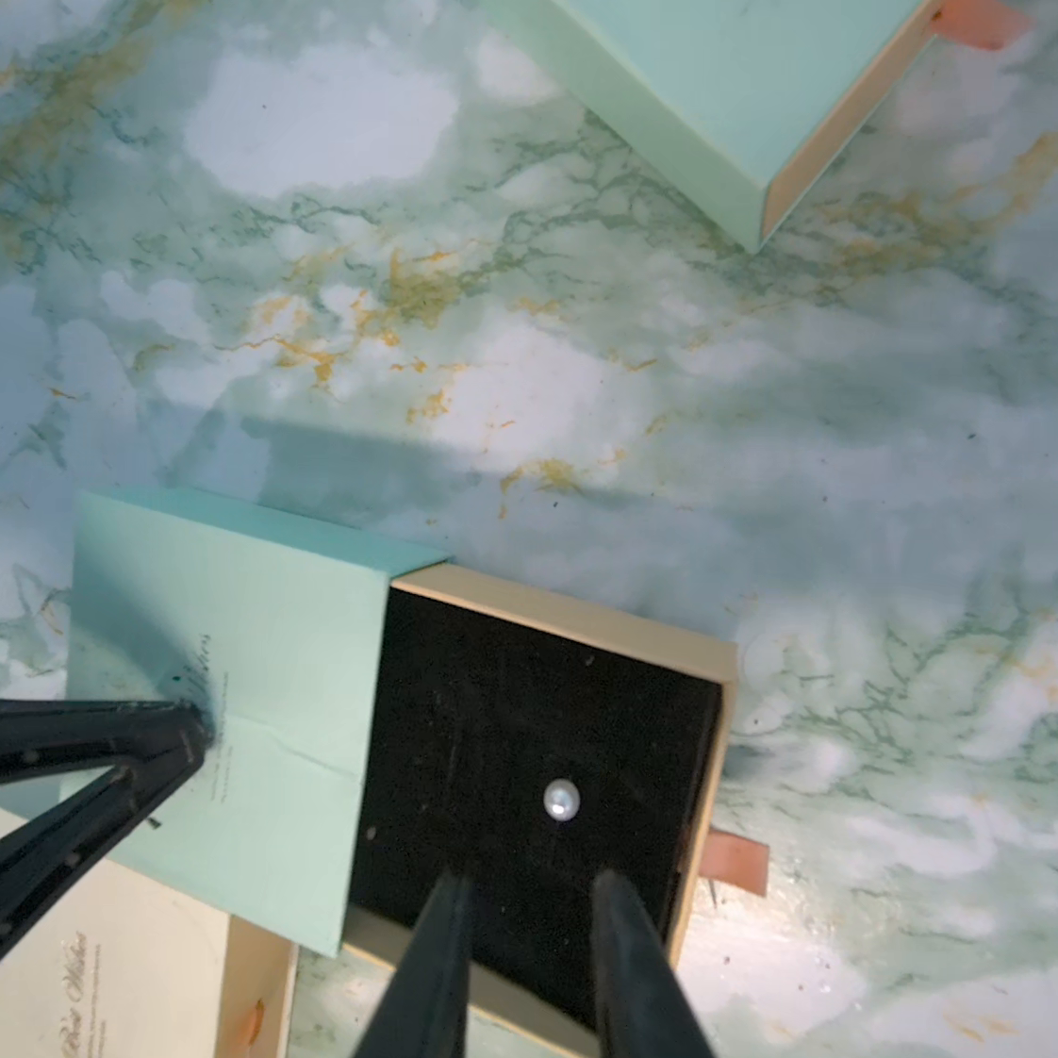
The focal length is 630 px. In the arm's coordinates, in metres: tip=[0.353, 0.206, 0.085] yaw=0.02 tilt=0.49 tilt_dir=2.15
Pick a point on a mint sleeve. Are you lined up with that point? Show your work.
Mint sleeve: at (250, 686)
Where the gripper would land: (576, 783)
Gap right in the picture ≈ -0.080 m
Gap up in the picture ≈ 0.017 m
Picture right, in the arm's axes = (cos(yaw), sin(yaw)) = (cos(0.02), sin(0.02)) = (1.000, 0.020)
Picture up, in the arm's axes = (-sin(yaw), cos(yaw)) = (-0.020, 1.000)
Move = gap right × picture right + gap up × picture up = -0.080 × (1.000, 0.020) + 0.017 × (-0.020, 1.000) = (-0.080, 0.015) m
Goal = tip + move = (0.353, 0.206) + (-0.080, 0.015) = (0.273, 0.221) m
Length of the move = √((-0.080)² + 0.015²) = 0.081 m
Lined up (within 0.02 m)? 0.081 ≥ 0.02, so no
